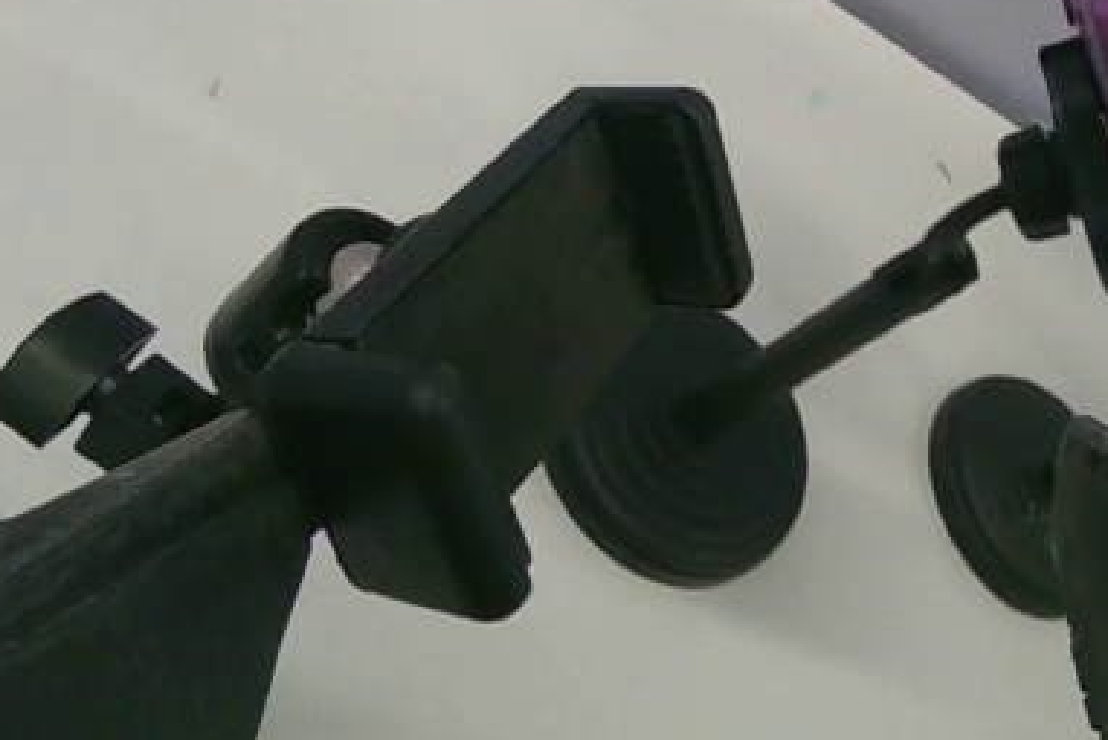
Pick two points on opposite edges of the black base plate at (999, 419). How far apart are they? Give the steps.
Real size ≈ 9.9 cm
Edges: (993, 594), (1002, 379)
Size in the image = √((1002 − 993)² + (594 − 379)²) = 215 px
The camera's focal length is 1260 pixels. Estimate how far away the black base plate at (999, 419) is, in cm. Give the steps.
Distance from the camera = focal length × real size / size in the image = 1260 × 9.9 / 215 = 58.0 cm
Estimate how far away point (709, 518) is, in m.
0.447
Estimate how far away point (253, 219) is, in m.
0.408
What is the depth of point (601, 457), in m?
0.431
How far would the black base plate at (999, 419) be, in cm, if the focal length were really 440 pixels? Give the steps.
Distance from the camera = focal length × real size / size in the image = 440 × 9.9 / 215 = 20.3 cm
